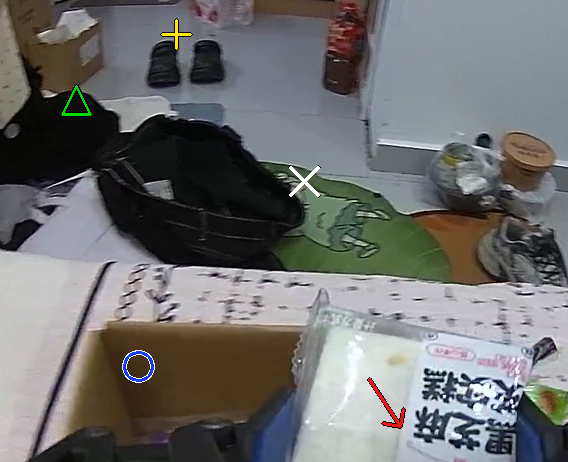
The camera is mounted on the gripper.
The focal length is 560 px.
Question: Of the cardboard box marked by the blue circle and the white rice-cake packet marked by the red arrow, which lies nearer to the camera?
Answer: white rice-cake packet

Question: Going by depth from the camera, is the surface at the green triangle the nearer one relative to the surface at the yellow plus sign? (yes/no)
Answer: Yes.

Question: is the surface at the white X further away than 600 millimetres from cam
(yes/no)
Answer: Yes.

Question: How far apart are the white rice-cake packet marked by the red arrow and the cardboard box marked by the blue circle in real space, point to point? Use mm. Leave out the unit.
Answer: 181

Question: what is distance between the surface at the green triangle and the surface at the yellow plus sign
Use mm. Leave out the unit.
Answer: 924

